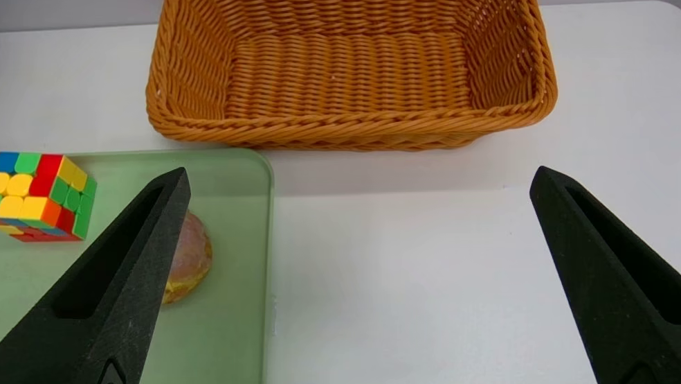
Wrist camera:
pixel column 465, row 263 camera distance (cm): 35.5
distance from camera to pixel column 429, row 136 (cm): 36.3
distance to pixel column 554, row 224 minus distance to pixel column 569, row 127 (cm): -29.8
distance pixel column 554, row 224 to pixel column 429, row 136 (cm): 26.0
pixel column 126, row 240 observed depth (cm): 9.0
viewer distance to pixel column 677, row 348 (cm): 6.9
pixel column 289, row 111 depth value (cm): 40.7
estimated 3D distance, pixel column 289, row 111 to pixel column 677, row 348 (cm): 36.5
